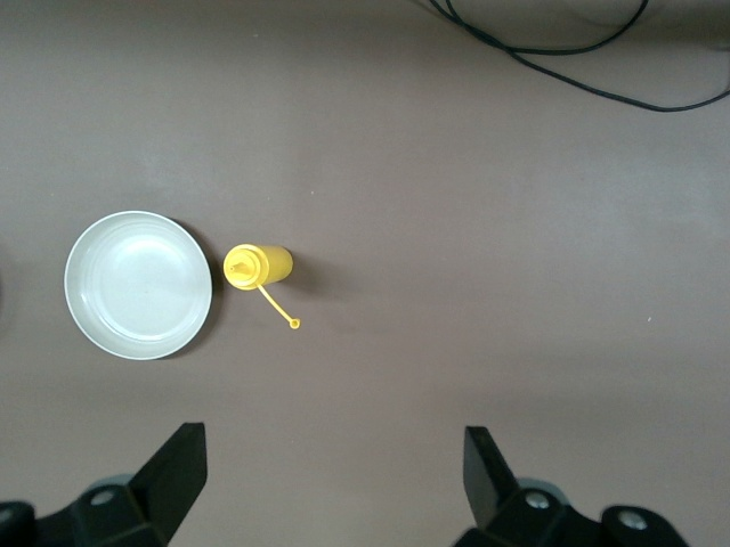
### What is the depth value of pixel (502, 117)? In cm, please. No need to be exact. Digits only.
57

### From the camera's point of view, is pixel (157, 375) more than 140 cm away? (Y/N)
N

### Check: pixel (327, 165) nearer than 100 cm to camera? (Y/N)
Y

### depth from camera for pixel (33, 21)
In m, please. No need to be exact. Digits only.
0.58

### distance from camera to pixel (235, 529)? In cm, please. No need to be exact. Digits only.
63

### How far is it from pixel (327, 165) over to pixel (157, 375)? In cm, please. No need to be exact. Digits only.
37

